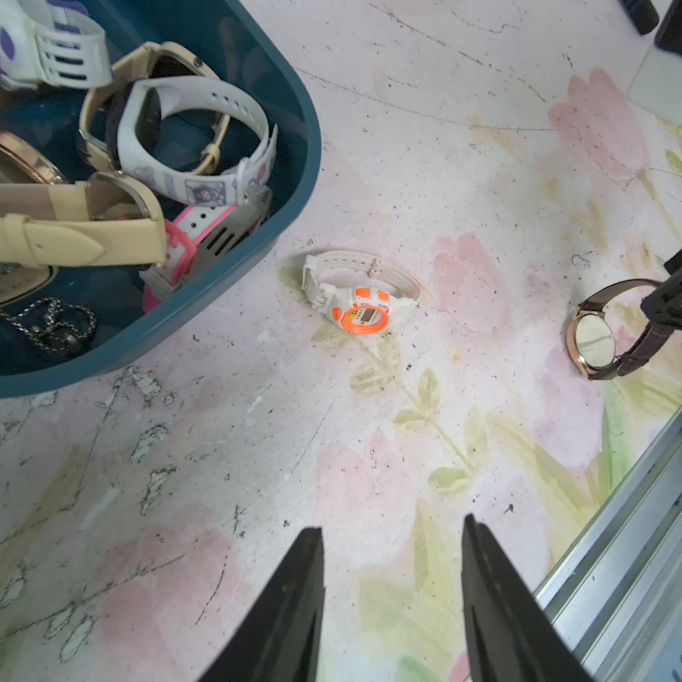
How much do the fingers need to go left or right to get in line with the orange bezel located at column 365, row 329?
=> left: 0.6 inches
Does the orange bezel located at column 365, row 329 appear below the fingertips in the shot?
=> no
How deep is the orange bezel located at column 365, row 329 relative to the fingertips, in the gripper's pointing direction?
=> 5.0 inches
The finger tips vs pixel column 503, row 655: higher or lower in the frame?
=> higher
